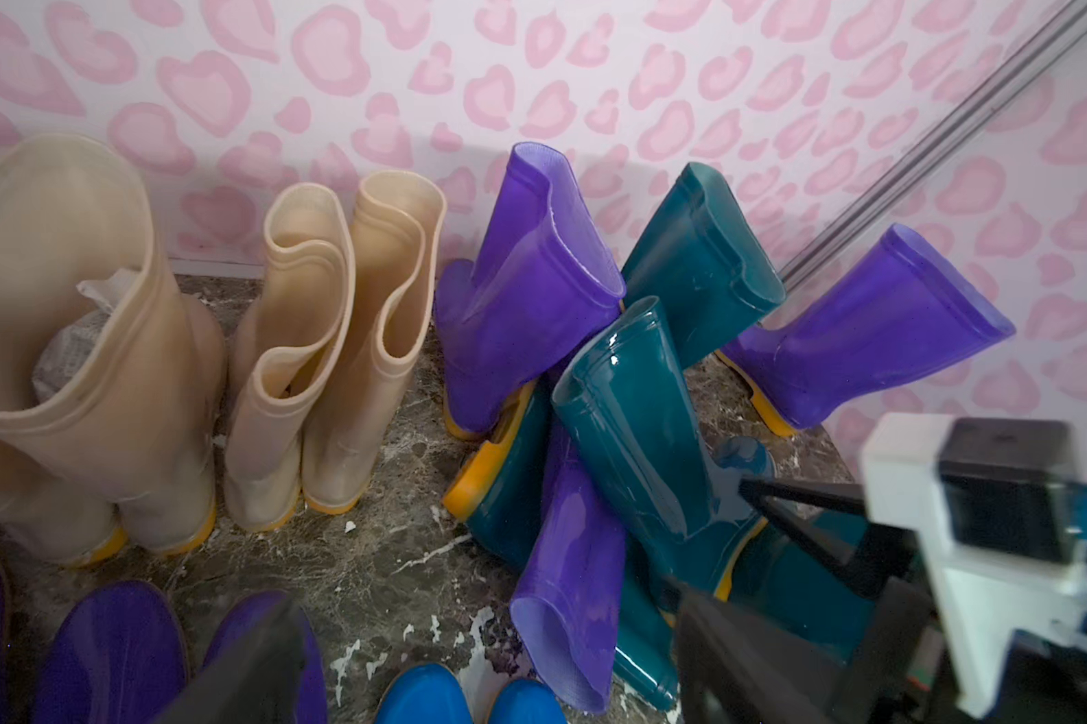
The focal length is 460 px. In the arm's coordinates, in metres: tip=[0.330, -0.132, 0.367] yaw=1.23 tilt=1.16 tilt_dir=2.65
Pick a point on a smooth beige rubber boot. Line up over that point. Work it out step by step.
Smooth beige rubber boot: at (399, 199)
Where the gripper would land: (338, 709)
Gap right in the picture ≈ -0.029 m, after correcting for the viewing angle (in raw pixels, the point is right of the landing spot)
Gap up in the picture ≈ 0.247 m
Picture right, in the arm's axes = (cos(yaw), sin(yaw)) = (cos(1.23), sin(1.23)) = (0.334, 0.942)
Picture up, in the arm's axes = (-sin(yaw), cos(yaw)) = (-0.942, 0.334)
Move = gap right × picture right + gap up × picture up = -0.029 × (0.334, 0.942) + 0.247 × (-0.942, 0.334) = (-0.242, 0.055) m
Goal = tip + move = (0.330, -0.132) + (-0.242, 0.055) = (0.088, -0.077) m
Length of the move = √((-0.242)² + 0.055²) = 0.248 m
Lined up before moving (within 0.02 m)? 0.248 ≥ 0.02, so no
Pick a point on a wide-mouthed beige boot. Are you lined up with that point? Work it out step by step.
Wide-mouthed beige boot: at (307, 239)
Where the gripper would land: (338, 709)
Gap right in the picture ≈ -0.077 m
Gap up in the picture ≈ 0.200 m
Picture right, in the arm's axes = (cos(yaw), sin(yaw)) = (cos(1.23), sin(1.23)) = (0.334, 0.942)
Picture up, in the arm's axes = (-sin(yaw), cos(yaw)) = (-0.942, 0.334)
Move = gap right × picture right + gap up × picture up = -0.077 × (0.334, 0.942) + 0.200 × (-0.942, 0.334) = (-0.214, -0.006) m
Goal = tip + move = (0.330, -0.132) + (-0.214, -0.006) = (0.116, -0.138) m
Length of the move = √((-0.214)² + (-0.006)²) = 0.214 m
Lined up (within 0.02 m)? 0.214 ≥ 0.02, so no
